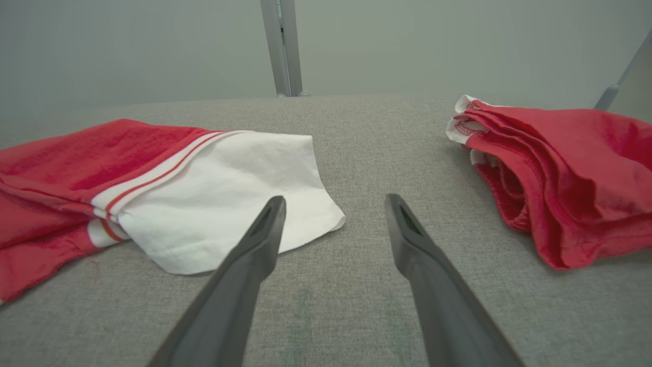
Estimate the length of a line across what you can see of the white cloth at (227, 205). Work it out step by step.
Real size ~ 12.1 cm
Edge pixels: (138, 244), (317, 168)
Apparent size = sqrt((317 - 138)**2 + (244 - 168)**2) = 194 px
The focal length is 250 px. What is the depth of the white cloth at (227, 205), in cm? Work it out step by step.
Depth = focal length * real size / apparent size = 250 * 12.1 / 194 = 15.6 cm
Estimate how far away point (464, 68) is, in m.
0.565
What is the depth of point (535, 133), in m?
0.156
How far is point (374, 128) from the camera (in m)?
0.270
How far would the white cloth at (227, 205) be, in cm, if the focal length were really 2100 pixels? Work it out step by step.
Depth = focal length * real size / apparent size = 2100 * 12.1 / 194 = 131.0 cm
